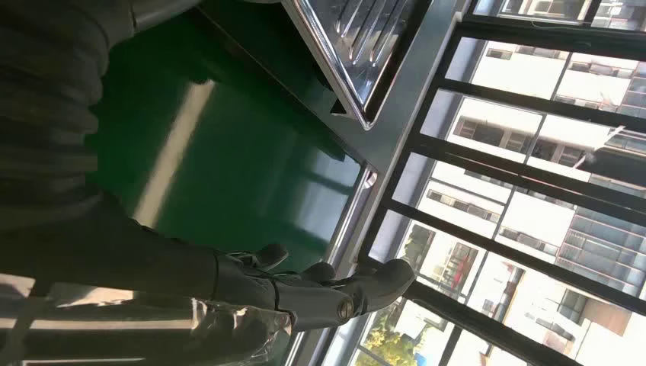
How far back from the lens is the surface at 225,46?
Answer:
34 centimeters or so.
